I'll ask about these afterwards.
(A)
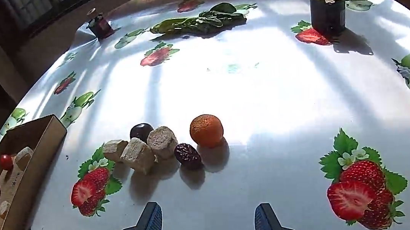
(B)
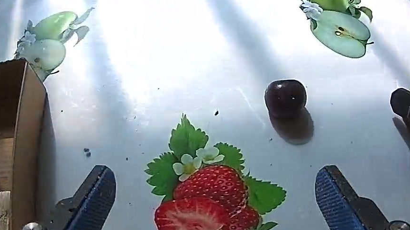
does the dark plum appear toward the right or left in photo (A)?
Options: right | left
left
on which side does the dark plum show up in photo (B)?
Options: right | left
right
